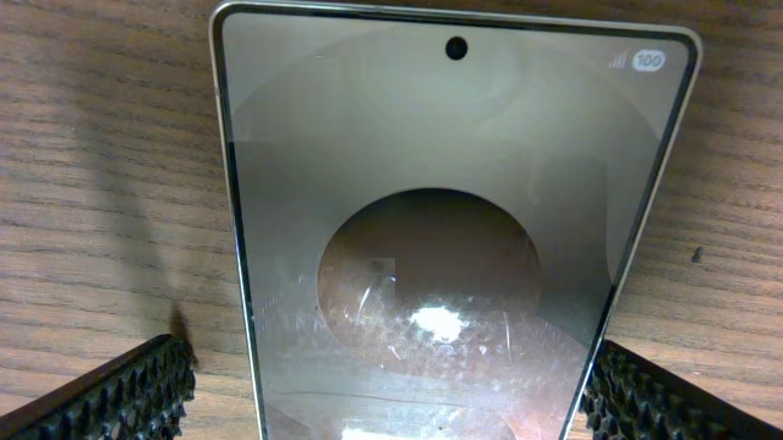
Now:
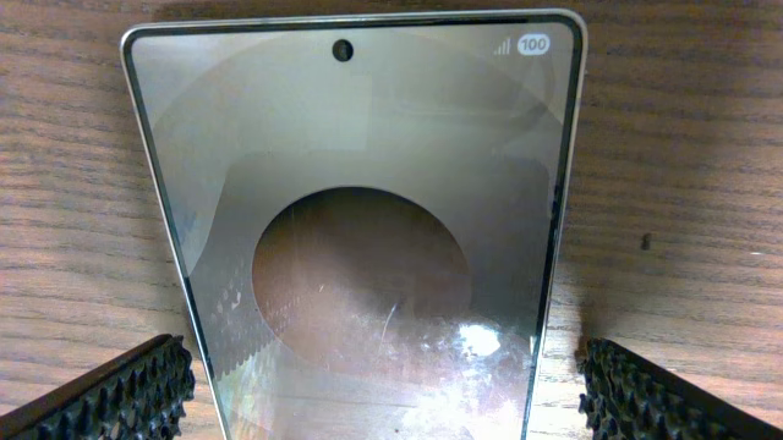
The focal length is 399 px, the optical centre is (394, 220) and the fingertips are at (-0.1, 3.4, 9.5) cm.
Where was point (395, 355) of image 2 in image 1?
[453, 356]
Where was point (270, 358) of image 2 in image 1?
[323, 354]
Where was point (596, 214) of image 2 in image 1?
[656, 226]
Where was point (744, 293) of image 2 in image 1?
[774, 306]
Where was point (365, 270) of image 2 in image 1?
[436, 272]
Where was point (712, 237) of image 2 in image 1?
[757, 254]
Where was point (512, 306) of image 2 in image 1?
[575, 312]
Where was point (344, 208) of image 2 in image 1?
[426, 208]
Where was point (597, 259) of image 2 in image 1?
[649, 269]
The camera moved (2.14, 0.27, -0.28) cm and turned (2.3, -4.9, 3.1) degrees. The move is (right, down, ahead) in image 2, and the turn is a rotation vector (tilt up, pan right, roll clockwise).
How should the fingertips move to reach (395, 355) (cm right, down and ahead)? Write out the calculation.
Match in image 1: (453, 356)
Lens distortion: small
Without the rotation = (453, 356) rotated by (-2.3, 4.9, -3.1) degrees = (498, 372)
Shift in x = 498 - 395 = 103 px
Pixels from centre = 498 - 394 = 104 px
Depth = (focal length * move right - pixels from centre * move ahead) / shift = (399 * 2.14 - 104 * (-0.28)) / 103 = (853.86 - (-29.12)) / 103 = 882.98 / 103 = 8.6 cm
Right of the camera = (x - centre x) * depth / focal length = (395 - 394) * 8.6 / 399 = 0.0 cm
Down from the camera = (y - centre y) * depth / focal length = (355 - 220) * 8.6 / 399 = 2.9 cm
Offset = (right, down, depth) - fingertips = (0.0, 2.9, 8.6) - (-0.1, 3.4, 9.5) = (0.1, -0.5, -0.9) cm
Between the fingers? yes
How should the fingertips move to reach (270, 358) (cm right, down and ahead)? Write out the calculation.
Match in image 1: (323, 354)
Lens distortion: small
Without the rotation = (323, 354) rotated by (-2.3, 4.9, -3.1) degrees = (365, 373)
Shift in x = 365 - 270 = 95 px
Pixels from centre = 365 - 394 = -29 px
Depth = (focal length * move right - pixels from centre * move ahead) / shift = (399 * 2.14 - (-29) * (-0.28)) / 95 = (853.86 - 8.12) / 95 = 845.74 / 95 = 8.9 cm
Right of the camera = (x - centre x) * depth / focal length = (270 - 394) * 8.9 / 399 = -2.8 cm
Down from the camera = (y - centre y) * depth / focal length = (358 - 220) * 8.9 / 399 = 3.1 cm
Offset = (right, down, depth) - fingertips = (-2.8, 3.1, 8.9) - (-0.1, 3.4, 9.5) = (-2.7, -0.3, -0.6) cm
Between the fingers? maybe
